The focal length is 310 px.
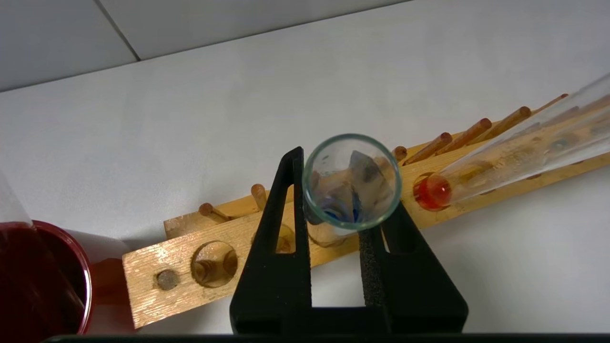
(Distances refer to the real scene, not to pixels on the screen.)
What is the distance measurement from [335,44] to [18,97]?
0.296 metres

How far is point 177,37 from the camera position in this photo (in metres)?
0.277

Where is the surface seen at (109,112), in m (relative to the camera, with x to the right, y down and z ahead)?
(-0.172, -0.051, 0.272)

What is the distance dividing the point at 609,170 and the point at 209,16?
0.381m

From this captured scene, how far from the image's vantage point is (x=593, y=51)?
0.307 m

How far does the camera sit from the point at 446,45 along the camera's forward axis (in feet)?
0.998

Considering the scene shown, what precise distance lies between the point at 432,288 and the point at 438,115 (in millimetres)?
241

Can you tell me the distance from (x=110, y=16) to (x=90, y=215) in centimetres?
15.8

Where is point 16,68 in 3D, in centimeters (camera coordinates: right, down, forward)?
(-24.3, -8.6, 26.0)

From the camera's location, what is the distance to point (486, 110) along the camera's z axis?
0.282 m

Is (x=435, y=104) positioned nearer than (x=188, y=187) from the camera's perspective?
No

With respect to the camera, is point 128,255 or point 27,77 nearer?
point 128,255

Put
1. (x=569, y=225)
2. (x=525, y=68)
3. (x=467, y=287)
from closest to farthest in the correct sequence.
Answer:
(x=467, y=287) < (x=569, y=225) < (x=525, y=68)

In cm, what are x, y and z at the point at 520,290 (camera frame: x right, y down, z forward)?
(17.1, 9.5, 23.9)

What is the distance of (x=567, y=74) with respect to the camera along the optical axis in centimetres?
29.8

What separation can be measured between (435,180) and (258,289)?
119 mm

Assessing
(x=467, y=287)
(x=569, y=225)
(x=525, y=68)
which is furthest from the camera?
(x=525, y=68)

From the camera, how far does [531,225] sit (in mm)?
256

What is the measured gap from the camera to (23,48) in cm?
24.5

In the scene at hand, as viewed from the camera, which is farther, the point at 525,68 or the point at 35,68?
the point at 525,68

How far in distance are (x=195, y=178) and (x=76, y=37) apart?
0.490 feet

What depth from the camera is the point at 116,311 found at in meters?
0.158

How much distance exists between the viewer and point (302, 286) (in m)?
0.073
